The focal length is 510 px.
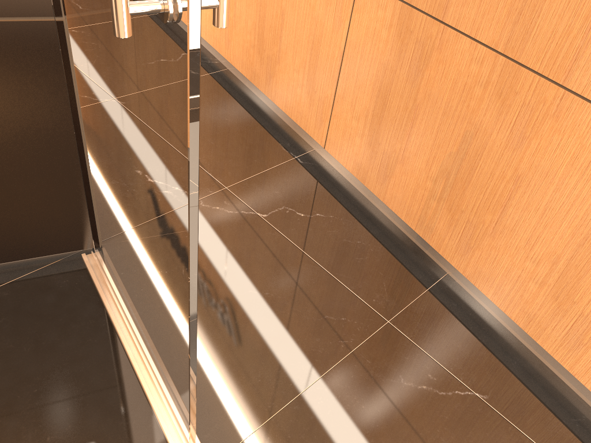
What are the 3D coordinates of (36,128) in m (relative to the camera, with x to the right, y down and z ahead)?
(-0.80, -0.29, 1.57)

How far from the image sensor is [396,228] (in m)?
2.39

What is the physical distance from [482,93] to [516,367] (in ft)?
3.27

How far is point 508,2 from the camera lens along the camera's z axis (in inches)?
62.1

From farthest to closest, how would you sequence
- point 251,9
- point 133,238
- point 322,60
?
point 251,9
point 322,60
point 133,238

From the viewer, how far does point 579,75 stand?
4.79 ft

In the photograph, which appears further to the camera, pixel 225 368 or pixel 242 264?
pixel 242 264

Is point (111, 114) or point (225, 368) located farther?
point (225, 368)

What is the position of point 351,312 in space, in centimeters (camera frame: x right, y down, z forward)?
(21, 35, 197)

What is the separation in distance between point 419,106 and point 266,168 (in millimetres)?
892

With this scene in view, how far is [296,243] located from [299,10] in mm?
1141

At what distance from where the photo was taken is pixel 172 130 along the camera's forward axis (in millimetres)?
843

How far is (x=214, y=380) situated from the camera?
1676mm

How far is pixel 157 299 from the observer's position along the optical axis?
4.23ft

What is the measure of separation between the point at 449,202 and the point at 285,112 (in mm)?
1186

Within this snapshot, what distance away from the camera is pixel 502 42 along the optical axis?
1629mm

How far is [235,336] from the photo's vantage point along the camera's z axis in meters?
1.82

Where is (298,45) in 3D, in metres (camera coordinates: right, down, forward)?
(0.02, -0.88, 2.56)

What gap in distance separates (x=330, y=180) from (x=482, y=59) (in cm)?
105

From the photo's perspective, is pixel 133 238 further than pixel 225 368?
No

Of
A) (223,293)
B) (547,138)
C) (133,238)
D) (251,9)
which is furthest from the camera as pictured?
(251,9)

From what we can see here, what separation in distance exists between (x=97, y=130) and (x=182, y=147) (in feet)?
2.01

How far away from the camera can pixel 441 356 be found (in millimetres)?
1870
